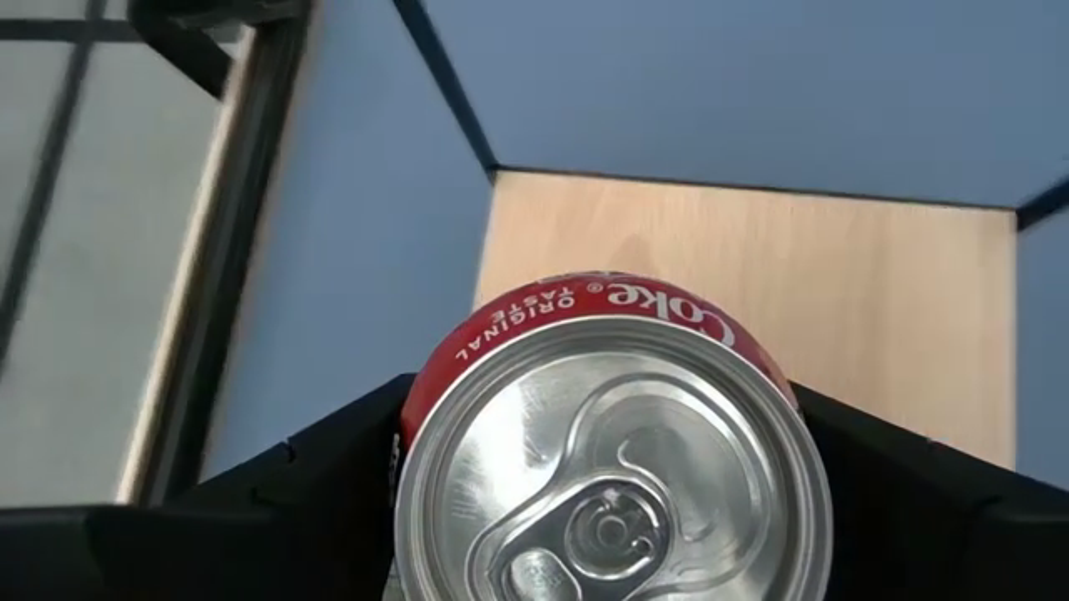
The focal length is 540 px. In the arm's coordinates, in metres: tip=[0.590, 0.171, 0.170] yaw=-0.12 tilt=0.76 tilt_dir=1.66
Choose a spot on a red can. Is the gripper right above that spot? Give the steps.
Red can: at (610, 458)
Spot straight below the gripper: (589, 399)
Error right in the image ≈ 0.006 m
Error up in the image ≈ -0.015 m
Image right, in the arm's axes = (cos(yaw), sin(yaw)) = (cos(-0.12), sin(-0.12)) = (0.993, -0.120)
Image up, in the arm's axes = (-sin(yaw), cos(yaw)) = (0.120, 0.993)
Move = error right × image right + error up × image up = 0.006 × (0.993, -0.120) + (-0.015) × (0.120, 0.993) = (0.004, -0.016) m
Goal = tip + move = (0.590, 0.171) + (0.004, -0.016) = (0.594, 0.155) m
Distance to move = √(0.004² + (-0.016)²) = 0.016 m
Lined up (within 0.02 m)? 0.016 < 0.02, so yes
